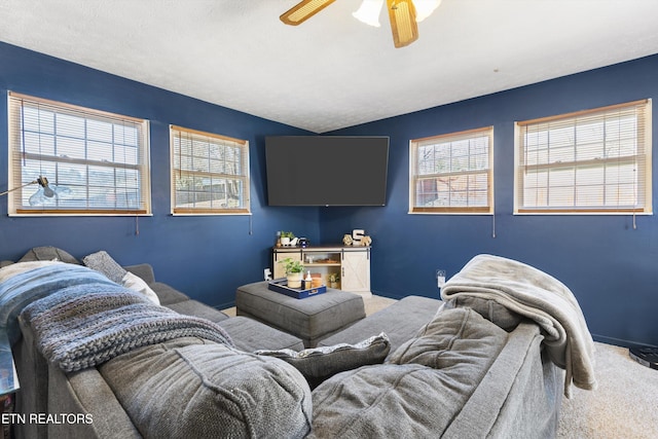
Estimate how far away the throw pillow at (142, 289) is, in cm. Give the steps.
Edge pixels: (122, 279), (160, 301)
True size: about 32.3 cm
Size in the image = sqrt((160 - 122)^2 + (301 - 279)^2) = 44 px
Focal length: about 310 px
Depth = focal length * true size / size in the image = 310 * 32.3 / 44 = 227.6 cm
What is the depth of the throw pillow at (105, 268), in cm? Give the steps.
Edge pixels: (86, 255), (124, 276)
True size: about 36.7 cm
Size in the image = sqrt((124 - 86)^2 + (276 - 255)^2) = 43 px
Depth = focal length * true size / size in the image = 310 * 36.7 / 43 = 264.6 cm
